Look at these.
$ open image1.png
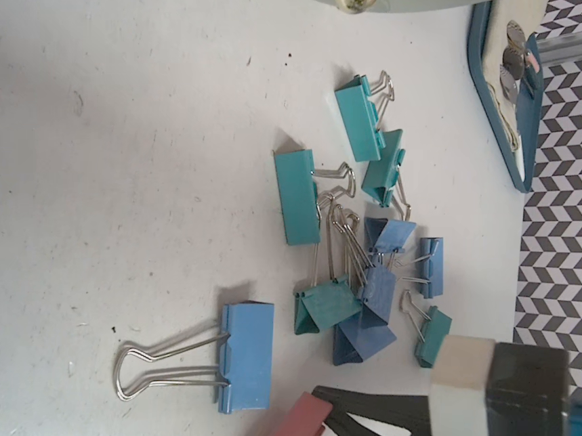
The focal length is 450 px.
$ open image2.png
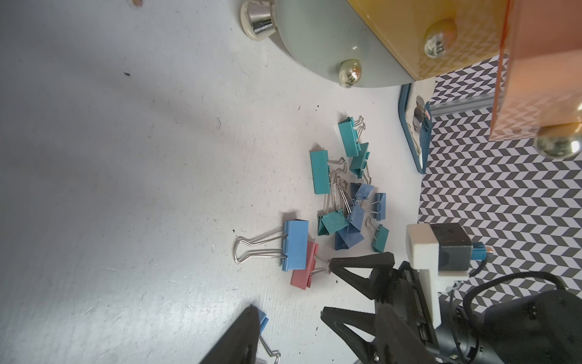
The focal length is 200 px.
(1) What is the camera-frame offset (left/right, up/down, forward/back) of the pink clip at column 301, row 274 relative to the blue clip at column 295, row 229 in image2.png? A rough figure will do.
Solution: 1 cm right / 5 cm down / 2 cm forward
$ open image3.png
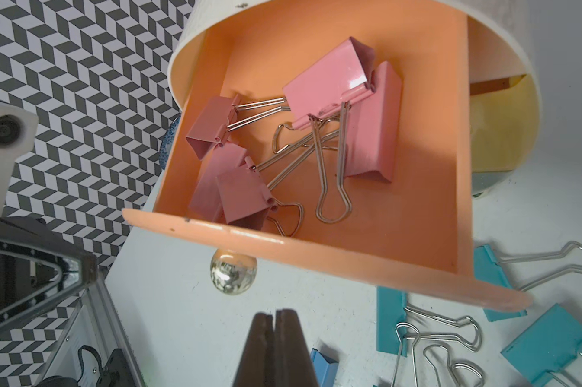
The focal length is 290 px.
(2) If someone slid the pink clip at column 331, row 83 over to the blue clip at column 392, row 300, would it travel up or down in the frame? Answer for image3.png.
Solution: down
